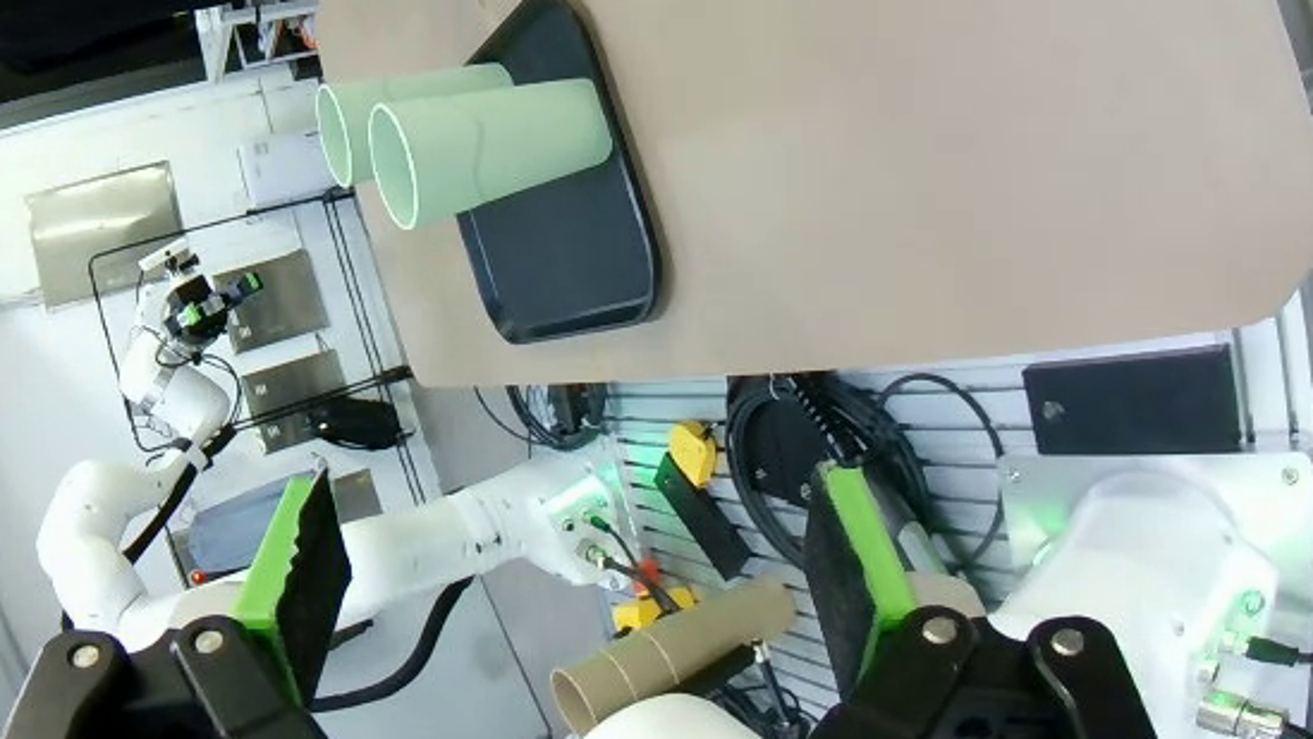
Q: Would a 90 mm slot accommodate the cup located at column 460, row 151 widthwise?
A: Yes.
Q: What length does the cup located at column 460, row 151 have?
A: 168 mm.
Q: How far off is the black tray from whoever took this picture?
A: 738 mm.
